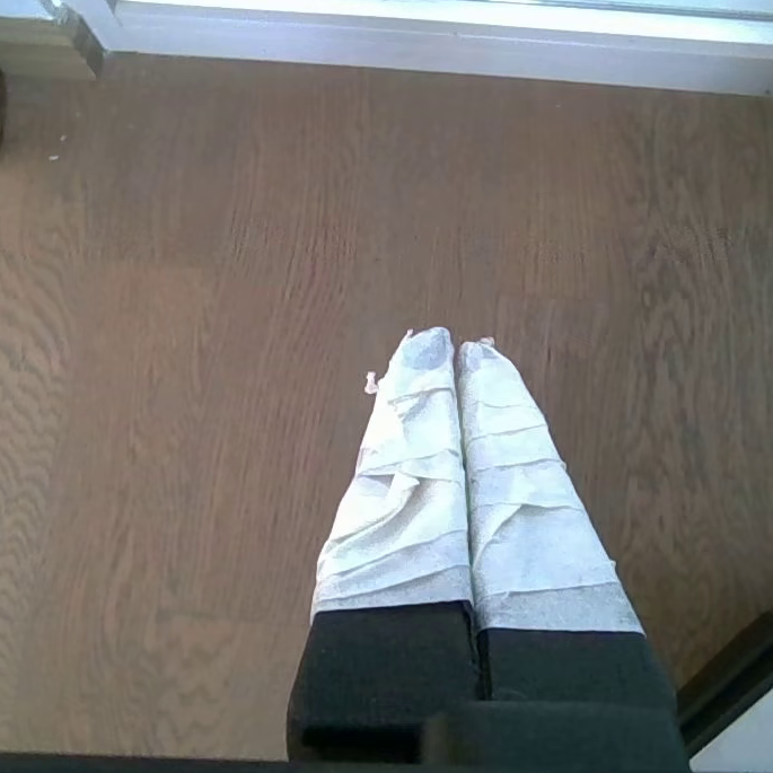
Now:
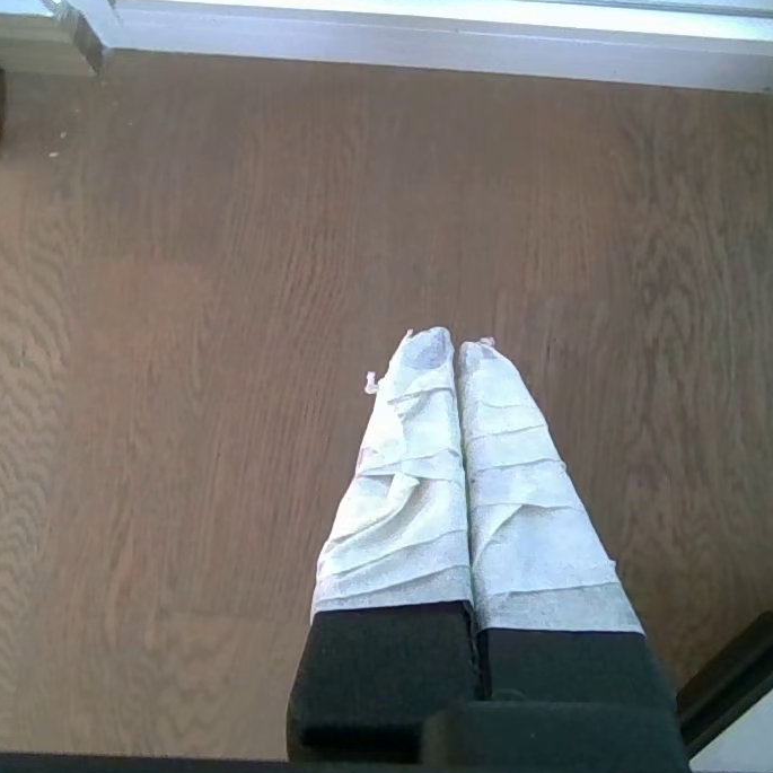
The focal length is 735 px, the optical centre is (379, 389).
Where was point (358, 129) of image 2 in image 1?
[358, 132]
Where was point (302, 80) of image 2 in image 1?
[303, 83]
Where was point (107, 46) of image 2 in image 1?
[108, 50]
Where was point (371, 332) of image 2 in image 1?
[371, 335]
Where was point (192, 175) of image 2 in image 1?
[192, 178]
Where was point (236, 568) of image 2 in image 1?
[236, 571]
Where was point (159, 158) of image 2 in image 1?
[160, 161]
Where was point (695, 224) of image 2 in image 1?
[695, 227]
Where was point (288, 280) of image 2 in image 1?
[288, 283]
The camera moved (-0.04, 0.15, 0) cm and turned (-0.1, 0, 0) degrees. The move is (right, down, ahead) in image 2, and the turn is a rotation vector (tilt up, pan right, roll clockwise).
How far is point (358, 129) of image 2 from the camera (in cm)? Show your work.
In image 1: (358, 132)
Lens distortion: small
With the camera's turn undone = (358, 132) rotated by (0.1, 0, 0) degrees = (358, 131)
Parallax in y = 131 − 129 = 2 px, too small to triangulate
Depth by eye ≈ 73.8 cm
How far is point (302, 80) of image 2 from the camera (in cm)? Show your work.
In image 1: (303, 83)
Lens distortion: small
With the camera's turn undone = (303, 83) rotated by (0.1, 0, 0) degrees = (303, 81)
Parallax in x = 303 − 302 = 1 px, too small to triangulate
Depth by eye ≈ 74.8 cm
